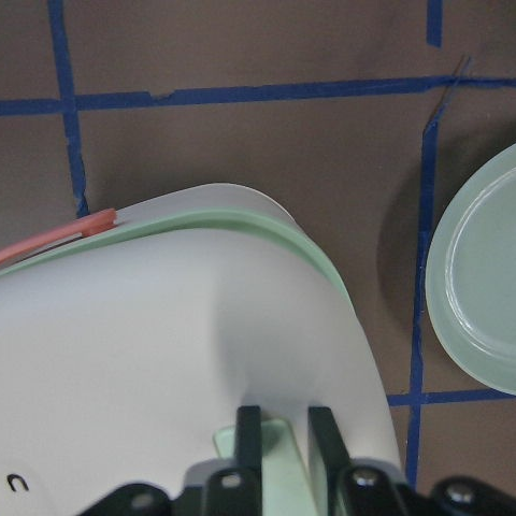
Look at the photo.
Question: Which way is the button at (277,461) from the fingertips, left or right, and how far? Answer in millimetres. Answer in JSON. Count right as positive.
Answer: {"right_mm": -4}

